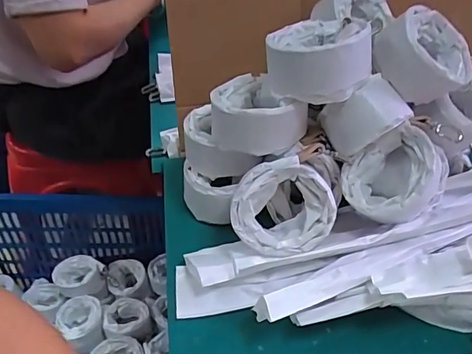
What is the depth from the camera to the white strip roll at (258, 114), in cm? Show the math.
Edge pixels: (211, 114), (308, 114)
Physical size across the view ≈ 9.7 cm
Size in pixels = 308 − 211 = 97 px
Focal length ≈ 450 px
Distance from the camera = focal length × physical size ÷ size in pixels = 450 × 9.7 ÷ 97 = 45.0 cm
